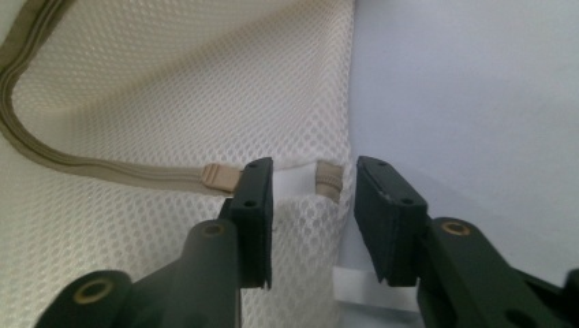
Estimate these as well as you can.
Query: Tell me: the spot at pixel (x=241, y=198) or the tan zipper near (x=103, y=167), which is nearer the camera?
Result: the spot at pixel (x=241, y=198)
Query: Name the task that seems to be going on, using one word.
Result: Zipping
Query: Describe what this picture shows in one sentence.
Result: Two dark gripper fingers are positioned around the edge of a white mesh fabric item with a tan zipper, which lies against a plain pale surface.
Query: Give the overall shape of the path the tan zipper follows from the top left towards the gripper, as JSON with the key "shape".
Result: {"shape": "curved"}
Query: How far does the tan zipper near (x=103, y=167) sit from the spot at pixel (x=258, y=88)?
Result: 87 mm
